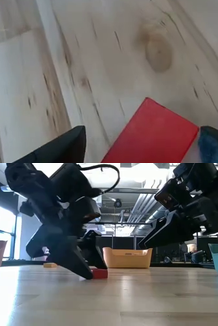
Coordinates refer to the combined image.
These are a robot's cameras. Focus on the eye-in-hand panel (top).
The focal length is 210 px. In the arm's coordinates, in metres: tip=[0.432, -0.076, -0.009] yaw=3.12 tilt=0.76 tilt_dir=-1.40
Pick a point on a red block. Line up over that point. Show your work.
Red block: at (139, 160)
Going straight down, the gripper lands at: (144, 136)
Error right in the picture ~ -0.002 m
Error up in the picture ~ -0.013 m
Picture right, in the arm's axes = (cos(yaw), sin(yaw)) = (cos(3.12), sin(3.12)) = (-1.000, 0.022)
Picture up, in the arm's axes = (-sin(yaw), cos(yaw)) = (-0.022, -1.000)
Move = error right * picture right + error up * picture up = -0.002 * (-1.000, 0.022) + (-0.013) * (-0.022, -1.000) = (0.002, 0.013) m
Target = tip + move = (0.432, -0.076) + (0.002, 0.013) = (0.434, -0.063) m
Distance to move = sqrt(0.002**2 + 0.013**2) = 0.013 m
Lined up before moving (within 0.02 m)? 0.013 < 0.02, so yes
